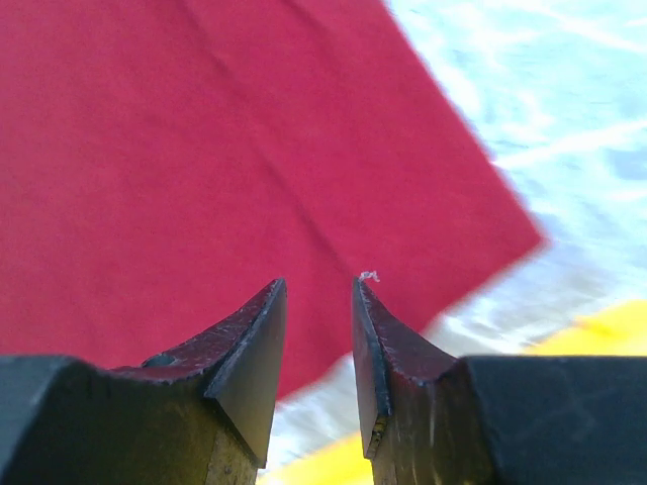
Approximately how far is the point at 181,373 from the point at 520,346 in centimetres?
26.1

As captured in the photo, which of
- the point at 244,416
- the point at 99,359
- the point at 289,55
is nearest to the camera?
the point at 244,416

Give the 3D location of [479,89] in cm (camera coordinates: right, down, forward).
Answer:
(9.5, -9.7, 25.3)

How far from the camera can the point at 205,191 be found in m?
0.25

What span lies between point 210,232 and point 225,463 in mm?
188

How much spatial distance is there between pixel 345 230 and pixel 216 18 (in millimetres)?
144

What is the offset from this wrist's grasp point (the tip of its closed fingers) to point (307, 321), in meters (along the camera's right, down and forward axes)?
(-0.010, 0.034, 0.107)

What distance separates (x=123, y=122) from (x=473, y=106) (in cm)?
21.8

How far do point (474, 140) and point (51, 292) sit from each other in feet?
0.92

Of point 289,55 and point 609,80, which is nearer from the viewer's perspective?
point 289,55

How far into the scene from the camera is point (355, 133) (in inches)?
9.35

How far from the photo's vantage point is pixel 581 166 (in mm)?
261

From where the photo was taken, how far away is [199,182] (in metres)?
0.24

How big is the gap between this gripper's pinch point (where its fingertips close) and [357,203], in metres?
0.10

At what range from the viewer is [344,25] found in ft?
0.76

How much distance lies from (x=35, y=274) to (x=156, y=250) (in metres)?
0.08

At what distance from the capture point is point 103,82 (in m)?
0.24

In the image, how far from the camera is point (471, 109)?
0.25m

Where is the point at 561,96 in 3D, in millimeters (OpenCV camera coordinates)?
(150, -94, 257)

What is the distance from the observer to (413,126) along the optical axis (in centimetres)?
24.0

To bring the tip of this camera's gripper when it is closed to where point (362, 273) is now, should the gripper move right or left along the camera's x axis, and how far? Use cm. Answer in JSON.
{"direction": "right", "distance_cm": 2.4}

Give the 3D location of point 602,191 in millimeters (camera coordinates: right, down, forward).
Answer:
(181, -33, 264)

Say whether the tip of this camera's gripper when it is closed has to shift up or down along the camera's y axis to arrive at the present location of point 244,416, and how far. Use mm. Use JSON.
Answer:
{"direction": "down", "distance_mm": 20}

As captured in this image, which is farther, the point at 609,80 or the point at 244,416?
the point at 609,80

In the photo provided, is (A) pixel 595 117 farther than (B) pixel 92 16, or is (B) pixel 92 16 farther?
(A) pixel 595 117

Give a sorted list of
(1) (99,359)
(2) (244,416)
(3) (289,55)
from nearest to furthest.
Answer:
(2) (244,416) < (3) (289,55) < (1) (99,359)

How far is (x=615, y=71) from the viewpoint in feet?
0.84
